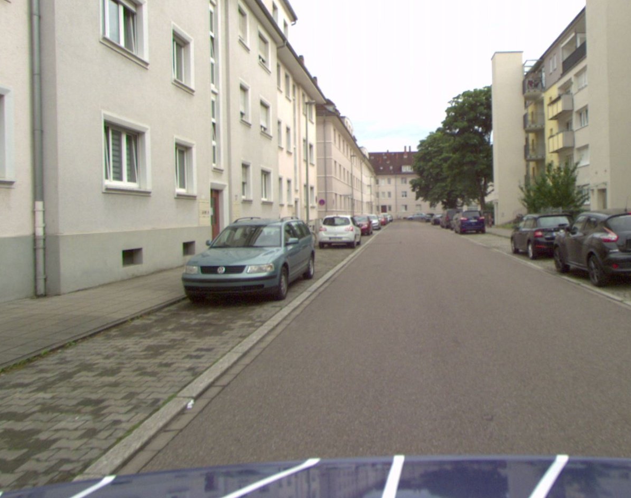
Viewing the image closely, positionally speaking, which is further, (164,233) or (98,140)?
(164,233)

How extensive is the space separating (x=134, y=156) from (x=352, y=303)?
673 centimetres

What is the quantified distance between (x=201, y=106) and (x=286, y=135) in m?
12.5

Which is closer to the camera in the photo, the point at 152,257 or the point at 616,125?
the point at 152,257

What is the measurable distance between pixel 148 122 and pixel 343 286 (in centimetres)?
617

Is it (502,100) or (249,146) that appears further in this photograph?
(502,100)

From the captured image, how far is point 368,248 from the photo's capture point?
22.4 meters

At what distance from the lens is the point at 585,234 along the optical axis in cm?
968

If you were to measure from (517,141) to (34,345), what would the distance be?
4249 cm

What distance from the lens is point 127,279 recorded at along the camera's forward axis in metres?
11.5

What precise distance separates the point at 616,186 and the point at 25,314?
20.2m

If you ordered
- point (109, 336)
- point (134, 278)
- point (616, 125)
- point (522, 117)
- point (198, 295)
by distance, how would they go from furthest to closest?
point (522, 117), point (616, 125), point (134, 278), point (198, 295), point (109, 336)

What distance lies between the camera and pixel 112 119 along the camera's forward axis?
11.0 meters

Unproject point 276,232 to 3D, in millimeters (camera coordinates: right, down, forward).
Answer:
(-673, -342, 10040)

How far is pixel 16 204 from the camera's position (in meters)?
9.17

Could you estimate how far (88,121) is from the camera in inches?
403

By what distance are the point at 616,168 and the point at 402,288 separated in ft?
47.1

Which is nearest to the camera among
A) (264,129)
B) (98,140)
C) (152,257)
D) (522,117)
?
(98,140)

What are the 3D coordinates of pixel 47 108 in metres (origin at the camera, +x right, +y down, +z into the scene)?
(-4.55, -2.50, 9.31)

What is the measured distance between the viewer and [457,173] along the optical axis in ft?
187

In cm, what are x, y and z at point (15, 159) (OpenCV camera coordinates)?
(-489, -155, 909)

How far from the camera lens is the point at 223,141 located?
17.5 m

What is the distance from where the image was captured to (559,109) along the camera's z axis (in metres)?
33.8
